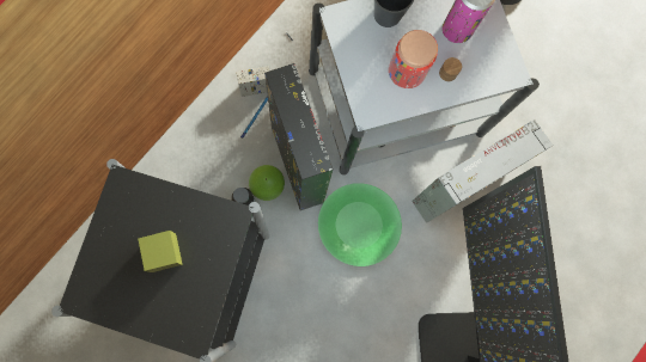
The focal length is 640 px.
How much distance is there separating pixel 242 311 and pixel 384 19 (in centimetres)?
64.5

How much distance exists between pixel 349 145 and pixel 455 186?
0.193 m

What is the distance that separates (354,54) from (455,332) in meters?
0.599

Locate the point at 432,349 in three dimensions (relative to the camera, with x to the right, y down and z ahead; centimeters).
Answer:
(21.4, 33.3, 130.4)

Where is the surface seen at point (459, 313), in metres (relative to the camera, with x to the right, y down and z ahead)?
(0.271, 0.265, 1.320)

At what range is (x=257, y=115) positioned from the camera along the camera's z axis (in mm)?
1385

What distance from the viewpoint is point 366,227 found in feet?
4.429

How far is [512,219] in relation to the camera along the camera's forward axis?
3.186ft

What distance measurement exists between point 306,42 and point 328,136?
22.5 cm

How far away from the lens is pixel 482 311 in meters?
1.150

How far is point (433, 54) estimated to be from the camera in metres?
0.988

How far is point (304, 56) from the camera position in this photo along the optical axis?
4.663 ft

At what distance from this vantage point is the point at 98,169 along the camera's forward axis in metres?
1.751

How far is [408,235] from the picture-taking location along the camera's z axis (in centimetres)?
135.5

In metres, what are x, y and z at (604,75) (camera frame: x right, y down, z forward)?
(0.609, -0.230, 1.442)

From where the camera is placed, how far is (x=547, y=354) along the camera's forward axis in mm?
873
